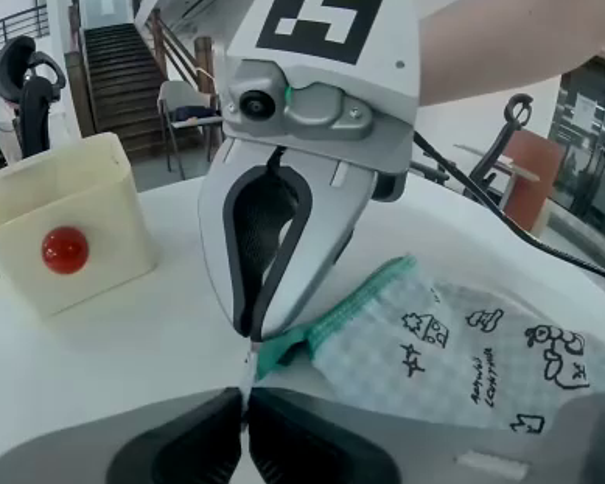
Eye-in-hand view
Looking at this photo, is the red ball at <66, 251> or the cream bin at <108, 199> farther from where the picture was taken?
the cream bin

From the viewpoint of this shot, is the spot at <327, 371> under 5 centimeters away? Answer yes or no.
no

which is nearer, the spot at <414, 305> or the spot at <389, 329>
the spot at <389, 329>

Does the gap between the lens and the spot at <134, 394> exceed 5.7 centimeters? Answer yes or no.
yes

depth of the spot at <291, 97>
11 centimeters

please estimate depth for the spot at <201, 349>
12 centimeters

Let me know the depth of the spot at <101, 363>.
9 centimeters

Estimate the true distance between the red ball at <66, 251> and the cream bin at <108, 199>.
4 centimeters

